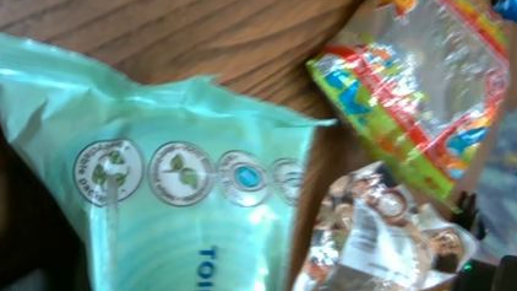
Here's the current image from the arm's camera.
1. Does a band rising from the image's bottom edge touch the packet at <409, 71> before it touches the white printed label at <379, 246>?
No.
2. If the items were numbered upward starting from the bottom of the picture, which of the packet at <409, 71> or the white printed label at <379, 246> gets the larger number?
The packet.
